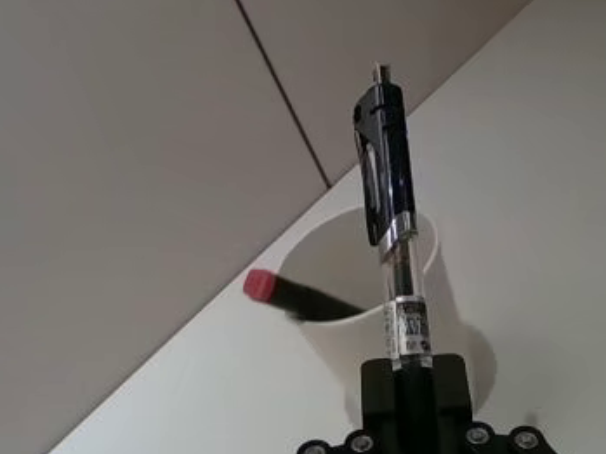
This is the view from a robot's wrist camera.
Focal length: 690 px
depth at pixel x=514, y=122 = 57.9cm
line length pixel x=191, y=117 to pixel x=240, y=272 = 13.7cm
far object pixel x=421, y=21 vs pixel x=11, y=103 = pixel x=421, y=21
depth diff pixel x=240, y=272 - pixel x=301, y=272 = 22.1cm
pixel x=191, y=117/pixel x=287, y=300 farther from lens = pixel x=191, y=117
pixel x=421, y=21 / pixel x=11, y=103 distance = 38.7cm
